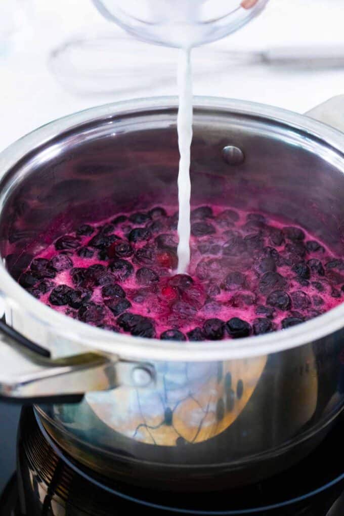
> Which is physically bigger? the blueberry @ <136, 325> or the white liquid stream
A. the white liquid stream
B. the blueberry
A
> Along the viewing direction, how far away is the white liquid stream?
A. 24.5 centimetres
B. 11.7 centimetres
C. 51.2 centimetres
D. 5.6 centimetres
C
